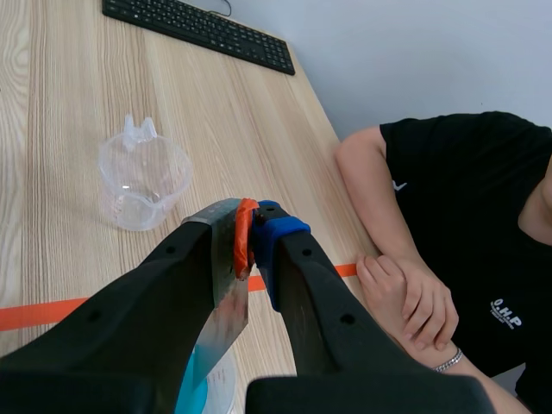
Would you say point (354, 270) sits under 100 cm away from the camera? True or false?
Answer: true
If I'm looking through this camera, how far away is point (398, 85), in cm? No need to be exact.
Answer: Estimated at 84 cm.
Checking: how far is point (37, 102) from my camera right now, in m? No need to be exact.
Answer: That's 0.43 m.
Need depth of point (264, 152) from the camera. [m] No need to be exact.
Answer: Roughly 0.60 m from the viewpoint.
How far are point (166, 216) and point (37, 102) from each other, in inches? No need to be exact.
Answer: Roughly 9 in.
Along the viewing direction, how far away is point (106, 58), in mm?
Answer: I'd estimate 532 mm.
